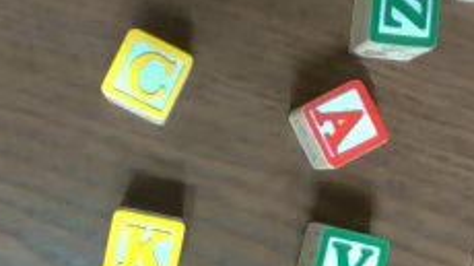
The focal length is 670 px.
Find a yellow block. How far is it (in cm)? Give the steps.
Pixel: (149, 69)
Opposite edges: (130, 110), (164, 42)
Apparent size = √((164 - 130)² + (110 - 42)²) = 76 px
Real size ≈ 3.1 cm
Depth = focal length × real size / apparent size = 670 × 3.1 / 76 = 27.3 cm
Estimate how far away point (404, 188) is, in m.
0.316
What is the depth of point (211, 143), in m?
0.309
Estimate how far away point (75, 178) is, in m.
0.305
